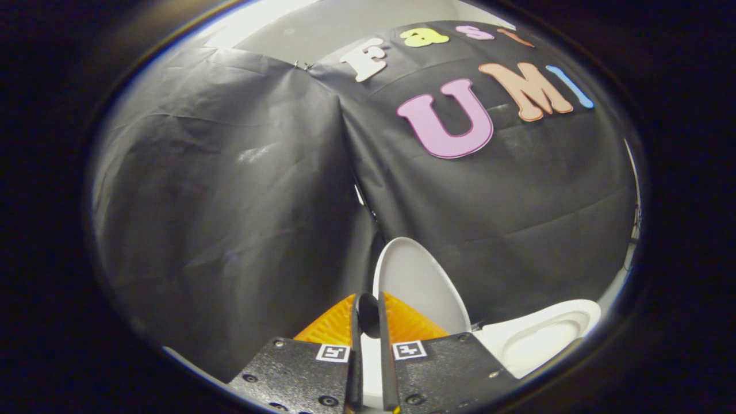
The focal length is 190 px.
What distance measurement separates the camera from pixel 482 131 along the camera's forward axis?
38.6cm

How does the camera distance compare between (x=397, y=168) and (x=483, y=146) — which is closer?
(x=483, y=146)

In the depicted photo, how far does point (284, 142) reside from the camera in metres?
0.352

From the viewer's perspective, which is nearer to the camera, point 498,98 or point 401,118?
point 498,98

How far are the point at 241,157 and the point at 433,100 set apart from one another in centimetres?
53.1

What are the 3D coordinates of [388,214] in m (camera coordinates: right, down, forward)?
(0.045, 0.011, 0.535)

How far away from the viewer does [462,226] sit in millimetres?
445

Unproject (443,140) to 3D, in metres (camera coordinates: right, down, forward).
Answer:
(0.191, -0.222, 0.442)

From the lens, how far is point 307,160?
376 millimetres

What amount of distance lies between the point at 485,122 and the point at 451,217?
1.049 feet

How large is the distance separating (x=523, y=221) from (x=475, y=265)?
7.61 inches

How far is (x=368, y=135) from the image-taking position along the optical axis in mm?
567

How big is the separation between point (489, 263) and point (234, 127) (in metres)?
0.738

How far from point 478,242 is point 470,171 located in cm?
21.4

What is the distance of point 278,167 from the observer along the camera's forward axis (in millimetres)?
323

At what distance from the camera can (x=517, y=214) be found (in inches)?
14.42

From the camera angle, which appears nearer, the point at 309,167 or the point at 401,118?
the point at 309,167

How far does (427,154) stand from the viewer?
1.570ft

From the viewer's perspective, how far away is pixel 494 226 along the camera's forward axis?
1.320 ft

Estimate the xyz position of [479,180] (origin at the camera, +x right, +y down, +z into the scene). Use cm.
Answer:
(27.1, -9.1, 40.9)
